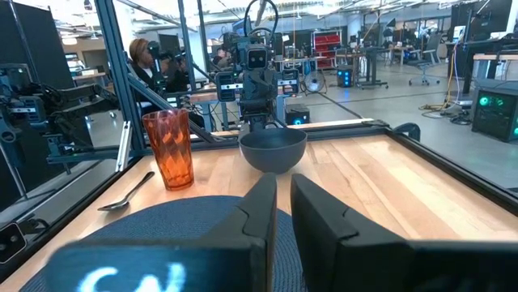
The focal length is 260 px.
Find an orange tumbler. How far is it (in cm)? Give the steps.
Pixel: (166, 122)
Endpoints: (153, 153), (190, 146)
Size in the image = √((190 - 153)² + (153 - 146)²) = 38 px
True size ≈ 7.4 cm
Depth = focal length · true size / size in the image = 260 · 7.4 / 38 = 50.6 cm
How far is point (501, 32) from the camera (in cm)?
245.9
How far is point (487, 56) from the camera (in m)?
2.561
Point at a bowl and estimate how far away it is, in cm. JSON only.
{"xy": [285, 138], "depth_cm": 66.1}
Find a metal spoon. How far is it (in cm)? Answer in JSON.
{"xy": [121, 203], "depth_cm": 50.0}
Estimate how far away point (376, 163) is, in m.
0.579
